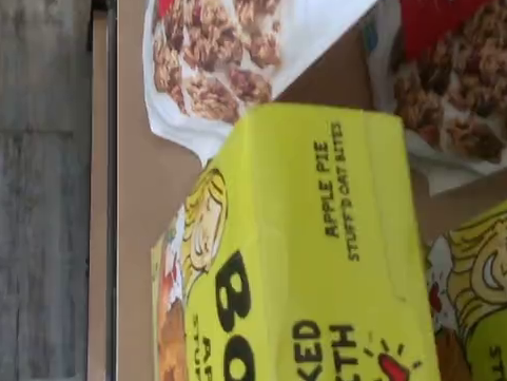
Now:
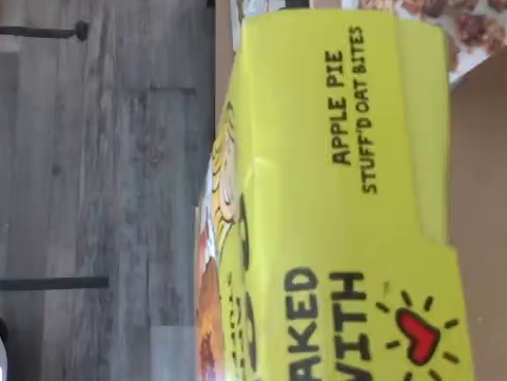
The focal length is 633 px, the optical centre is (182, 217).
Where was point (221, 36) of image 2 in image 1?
[98, 80]
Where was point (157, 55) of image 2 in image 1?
[34, 97]
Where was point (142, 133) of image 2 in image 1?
[16, 176]
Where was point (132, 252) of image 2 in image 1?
[1, 301]
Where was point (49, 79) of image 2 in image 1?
out of view
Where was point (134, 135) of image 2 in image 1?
[7, 178]
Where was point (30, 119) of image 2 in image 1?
out of view
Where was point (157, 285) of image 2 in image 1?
[28, 335]
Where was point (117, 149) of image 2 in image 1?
out of view
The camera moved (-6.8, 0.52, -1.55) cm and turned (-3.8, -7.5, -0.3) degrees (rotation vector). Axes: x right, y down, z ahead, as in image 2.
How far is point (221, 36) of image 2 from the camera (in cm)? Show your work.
In image 1: (98, 80)
Lens distortion: small
Corrected for the turn = (98, 80) rotated by (3.8, 7.5, 0.3) degrees = (182, 36)
Shift in x = 182 - 221 = -39 px
Pixels from centre = 182 - 182 = 0 px
Depth = (focal length * move right - pixels from centre * move ahead) / shift = (633 * (-6.8) - 0 * (-1.55)) / (-39) = (-4304.4 - 0) / (-39) = -4304.4 / (-39) = 110.4 cm
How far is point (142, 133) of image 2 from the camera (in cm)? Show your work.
In image 1: (16, 176)
Lens distortion: small
Corrected for the turn = (16, 176) rotated by (3.8, 7.5, 0.3) degrees = (102, 134)
Shift in x = 102 - 142 = -40 px
Pixels from centre = 102 - 182 = -80 px
Depth = (focal length * move right - pixels from centre * move ahead) / shift = (633 * (-6.8) - (-80) * (-1.55)) / (-40) = (-4304.4 - 124) / (-40) = -4428.4 / (-40) = 110.7 cm
